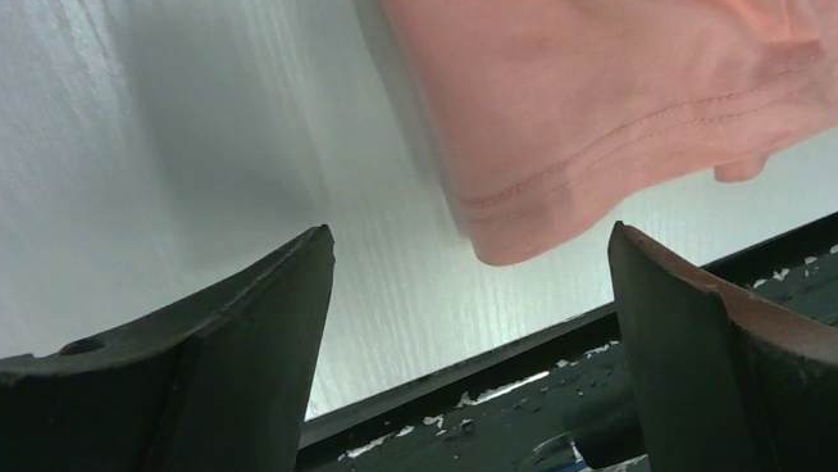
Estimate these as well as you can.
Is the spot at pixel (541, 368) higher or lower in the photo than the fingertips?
In the photo, the spot at pixel (541, 368) appears lower than the fingertips.
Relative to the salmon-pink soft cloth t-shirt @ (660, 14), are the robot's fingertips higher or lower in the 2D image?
The robot's fingertips are lower in the 2D image.
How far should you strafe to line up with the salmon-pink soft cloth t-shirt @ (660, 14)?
Should be 5.5 centimeters right.
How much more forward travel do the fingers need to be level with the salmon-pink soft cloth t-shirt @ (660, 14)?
That'd be 5.6 centimeters.
